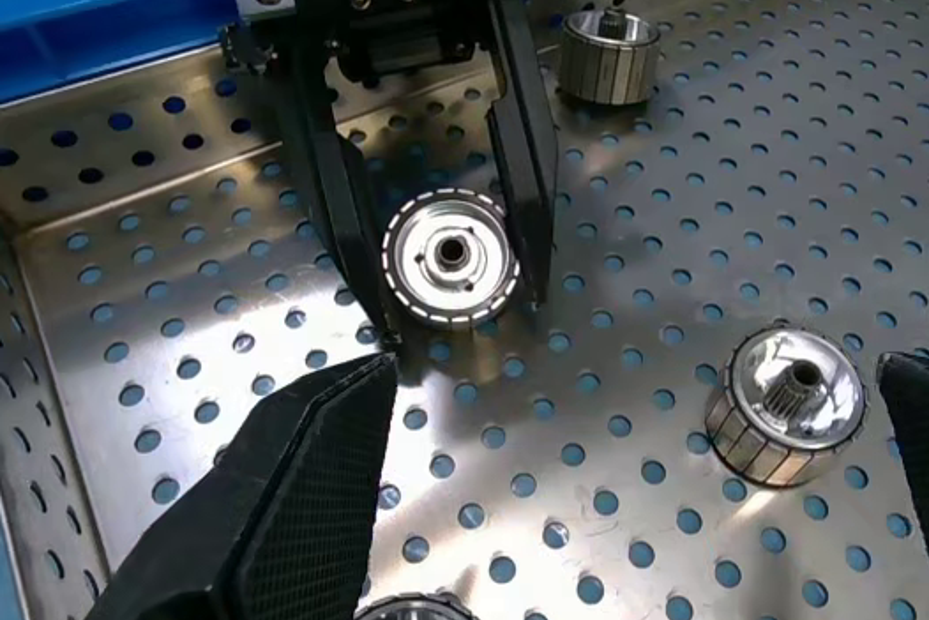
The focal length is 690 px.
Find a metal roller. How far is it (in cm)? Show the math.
Position in the image: (610, 48)
Edges: (560, 53), (655, 60)
Size in the image = √((655 - 560)² + (60 - 53)²) = 95 px
True size ≈ 3.4 cm
Distance from the camera = focal length × true size / size in the image = 690 × 3.4 / 95 = 24.7 cm
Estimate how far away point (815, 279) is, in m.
0.220
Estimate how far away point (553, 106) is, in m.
0.252
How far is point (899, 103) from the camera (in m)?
0.271
